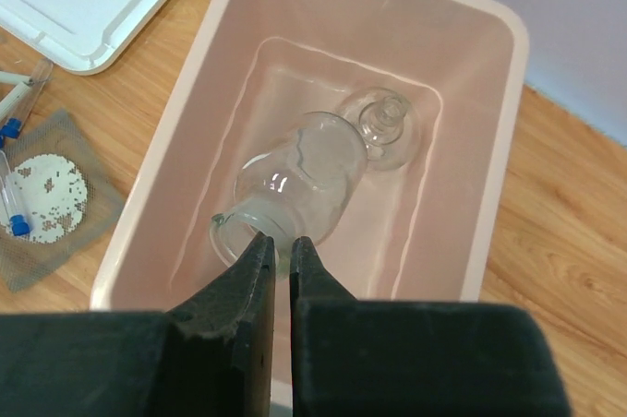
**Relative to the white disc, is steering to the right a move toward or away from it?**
away from

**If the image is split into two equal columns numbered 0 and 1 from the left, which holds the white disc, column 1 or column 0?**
column 0

